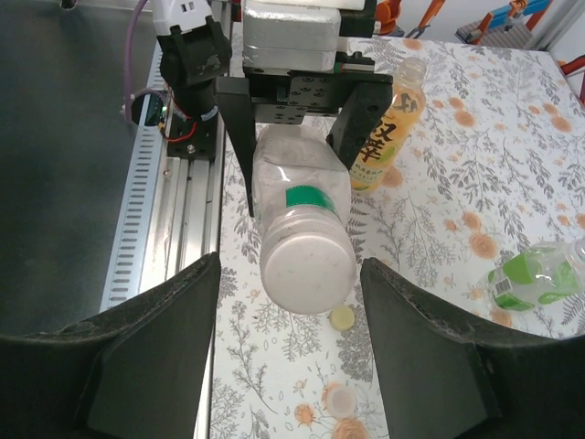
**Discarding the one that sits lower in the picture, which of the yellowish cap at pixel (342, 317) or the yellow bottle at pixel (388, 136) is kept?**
the yellow bottle

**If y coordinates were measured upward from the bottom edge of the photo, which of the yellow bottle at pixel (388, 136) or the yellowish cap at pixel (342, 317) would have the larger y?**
the yellow bottle

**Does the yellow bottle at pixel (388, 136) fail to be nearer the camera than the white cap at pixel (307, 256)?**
yes

